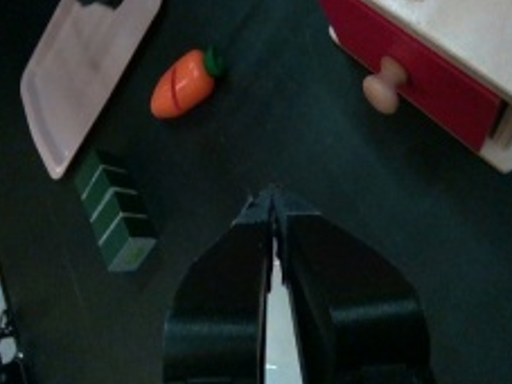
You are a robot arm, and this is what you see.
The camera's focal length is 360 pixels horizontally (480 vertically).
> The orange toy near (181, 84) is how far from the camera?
335 mm
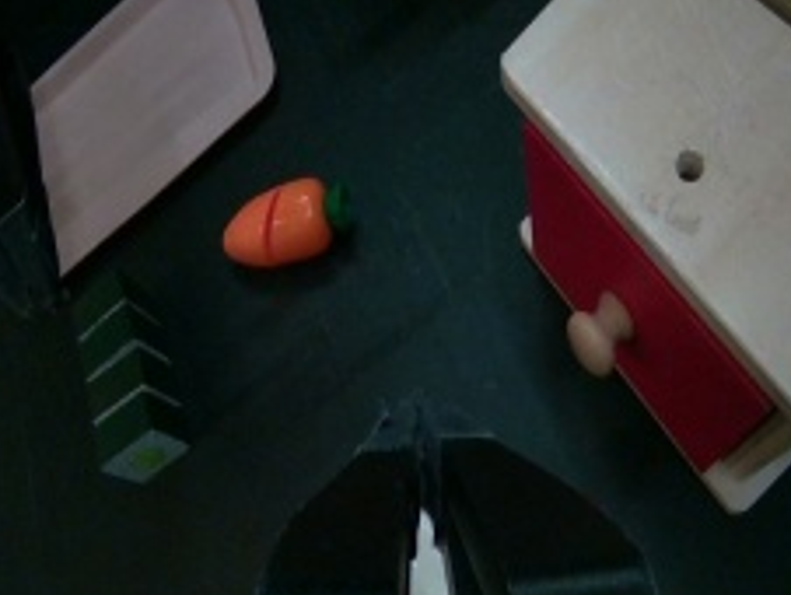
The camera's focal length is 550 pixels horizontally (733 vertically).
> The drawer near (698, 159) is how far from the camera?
183 mm
